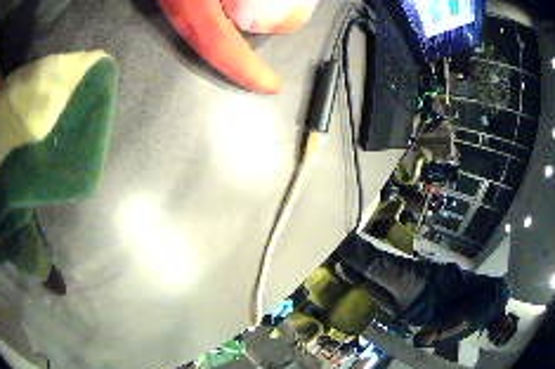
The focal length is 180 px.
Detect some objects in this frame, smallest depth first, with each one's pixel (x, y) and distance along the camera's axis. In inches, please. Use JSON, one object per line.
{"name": "yellow-green chair", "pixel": [324, 287], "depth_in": 63.8}
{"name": "yellow-green chair", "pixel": [400, 235], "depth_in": 66.9}
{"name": "yellow-green chair", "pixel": [388, 211], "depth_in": 77.8}
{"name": "yellow-green chair", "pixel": [409, 171], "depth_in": 84.5}

